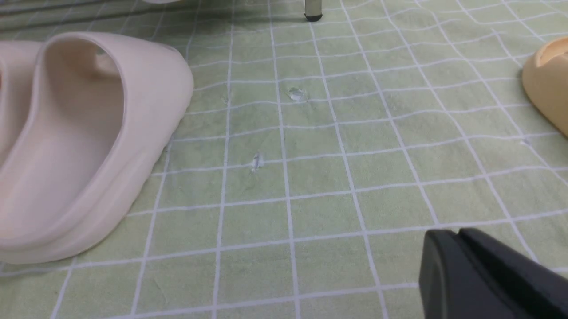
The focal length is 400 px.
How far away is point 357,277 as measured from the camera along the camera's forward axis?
0.818 feet

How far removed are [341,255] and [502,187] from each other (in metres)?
0.132

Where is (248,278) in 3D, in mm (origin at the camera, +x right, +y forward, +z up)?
(-28, 255, -70)

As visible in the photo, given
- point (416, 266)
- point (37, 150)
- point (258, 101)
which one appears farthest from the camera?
point (258, 101)

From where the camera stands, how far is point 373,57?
1.470ft

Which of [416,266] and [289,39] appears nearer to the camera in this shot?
[416,266]

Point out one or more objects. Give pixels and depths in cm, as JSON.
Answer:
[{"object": "orange-tan slide", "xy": [548, 79], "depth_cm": 34.6}]

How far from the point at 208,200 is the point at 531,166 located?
247 mm

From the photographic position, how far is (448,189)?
298 mm

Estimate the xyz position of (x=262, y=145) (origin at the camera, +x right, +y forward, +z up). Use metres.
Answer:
(-0.026, 0.347, 0.018)

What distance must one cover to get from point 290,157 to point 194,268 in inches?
4.73

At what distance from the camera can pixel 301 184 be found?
0.311 meters

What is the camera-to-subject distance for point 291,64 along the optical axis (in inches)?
17.63

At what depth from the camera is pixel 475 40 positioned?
1.508ft

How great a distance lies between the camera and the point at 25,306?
0.250m

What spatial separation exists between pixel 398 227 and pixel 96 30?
486mm

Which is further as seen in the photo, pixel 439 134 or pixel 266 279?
pixel 439 134

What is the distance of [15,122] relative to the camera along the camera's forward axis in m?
0.318
